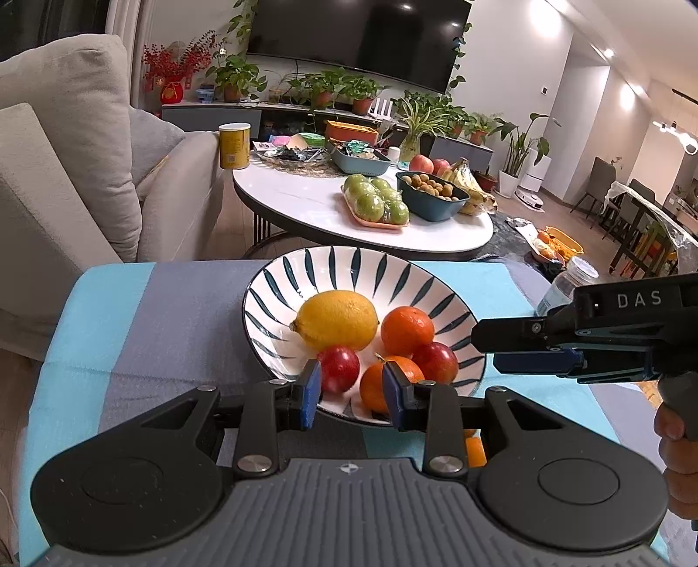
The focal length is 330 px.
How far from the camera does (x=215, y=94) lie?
1.768 meters

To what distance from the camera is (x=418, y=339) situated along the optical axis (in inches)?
8.59

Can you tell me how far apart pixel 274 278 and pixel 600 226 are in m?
4.726

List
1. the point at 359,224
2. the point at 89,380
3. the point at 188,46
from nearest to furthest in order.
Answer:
the point at 89,380 < the point at 359,224 < the point at 188,46

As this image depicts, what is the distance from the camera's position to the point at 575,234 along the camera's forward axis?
275.1cm

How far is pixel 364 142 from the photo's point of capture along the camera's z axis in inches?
39.46

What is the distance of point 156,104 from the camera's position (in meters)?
1.622

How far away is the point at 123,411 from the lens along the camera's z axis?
0.513 ft

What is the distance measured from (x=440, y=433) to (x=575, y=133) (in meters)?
4.629

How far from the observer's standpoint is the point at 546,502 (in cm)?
4.3

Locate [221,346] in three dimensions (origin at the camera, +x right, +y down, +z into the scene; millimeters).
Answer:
(-90, 39, 218)

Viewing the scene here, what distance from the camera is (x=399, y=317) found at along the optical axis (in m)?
0.227

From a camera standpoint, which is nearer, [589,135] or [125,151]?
[125,151]

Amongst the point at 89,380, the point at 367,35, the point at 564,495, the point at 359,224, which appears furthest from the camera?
the point at 367,35

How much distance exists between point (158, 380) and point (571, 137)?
4610 mm

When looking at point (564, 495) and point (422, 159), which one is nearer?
point (564, 495)

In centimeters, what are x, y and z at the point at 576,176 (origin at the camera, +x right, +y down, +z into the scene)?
(297.3, -150.8, 330.4)

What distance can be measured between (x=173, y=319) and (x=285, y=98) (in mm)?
2277

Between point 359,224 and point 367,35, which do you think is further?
point 367,35

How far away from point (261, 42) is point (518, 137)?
8.113 feet

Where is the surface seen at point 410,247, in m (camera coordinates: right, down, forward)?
(0.122, -0.088, 0.635)

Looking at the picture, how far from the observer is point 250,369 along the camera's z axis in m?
0.209

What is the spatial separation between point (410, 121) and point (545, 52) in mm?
2848
